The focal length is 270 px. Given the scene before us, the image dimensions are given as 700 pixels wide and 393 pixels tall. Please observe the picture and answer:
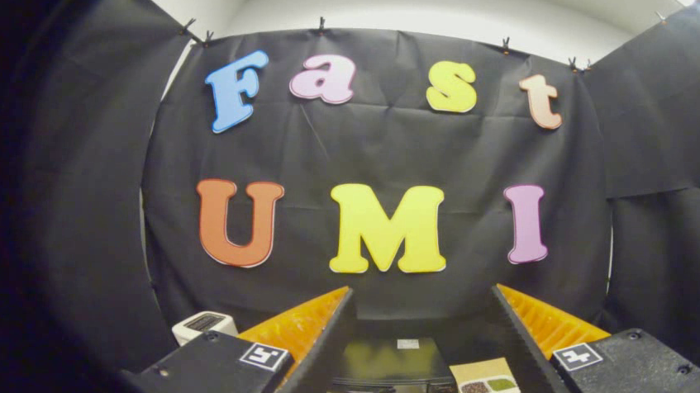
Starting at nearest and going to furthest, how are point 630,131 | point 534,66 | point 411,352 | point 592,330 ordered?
point 592,330, point 411,352, point 630,131, point 534,66

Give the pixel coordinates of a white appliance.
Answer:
(202, 326)

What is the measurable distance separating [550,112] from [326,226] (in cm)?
96.3

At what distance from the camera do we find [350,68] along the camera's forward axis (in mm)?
851

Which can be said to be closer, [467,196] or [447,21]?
[467,196]

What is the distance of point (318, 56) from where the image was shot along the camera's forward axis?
2.841ft

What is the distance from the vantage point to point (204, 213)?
80.7cm

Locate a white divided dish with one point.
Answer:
[490, 391]

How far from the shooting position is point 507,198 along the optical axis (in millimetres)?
745

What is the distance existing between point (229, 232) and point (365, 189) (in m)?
0.476

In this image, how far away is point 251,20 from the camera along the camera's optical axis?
1184 millimetres

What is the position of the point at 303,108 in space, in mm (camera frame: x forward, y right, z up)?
(844, -170, 329)

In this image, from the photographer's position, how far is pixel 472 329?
69.5cm

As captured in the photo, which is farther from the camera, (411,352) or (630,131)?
(630,131)

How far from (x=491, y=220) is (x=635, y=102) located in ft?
2.852

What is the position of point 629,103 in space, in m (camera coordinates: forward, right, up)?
(0.542, 1.081, 0.441)

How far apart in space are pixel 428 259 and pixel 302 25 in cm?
131.0

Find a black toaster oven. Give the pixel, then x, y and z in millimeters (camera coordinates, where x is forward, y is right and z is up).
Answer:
(384, 380), at (388, 29, -403)

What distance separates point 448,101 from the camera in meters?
0.815

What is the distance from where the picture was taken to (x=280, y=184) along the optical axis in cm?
81.5
